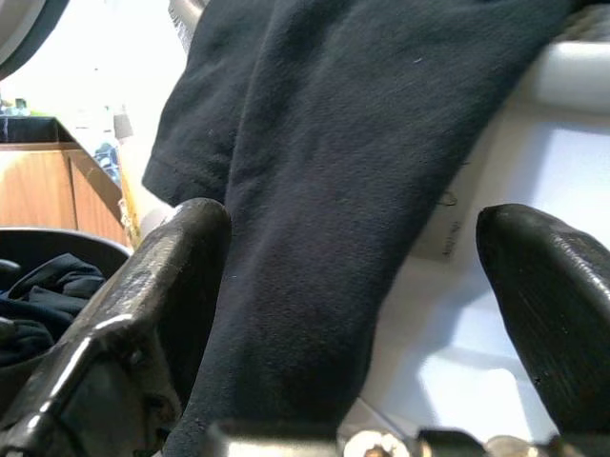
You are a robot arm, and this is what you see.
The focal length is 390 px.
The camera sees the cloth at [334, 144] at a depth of 4.5 inches.
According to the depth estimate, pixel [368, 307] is 4.0 inches from the camera.
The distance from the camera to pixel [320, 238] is 4.3 inches.
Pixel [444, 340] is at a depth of 4.1 inches.
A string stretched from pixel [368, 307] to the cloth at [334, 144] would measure 1.9 inches.
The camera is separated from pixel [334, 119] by 4.6 inches.
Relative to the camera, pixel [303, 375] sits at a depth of 4.2 inches.
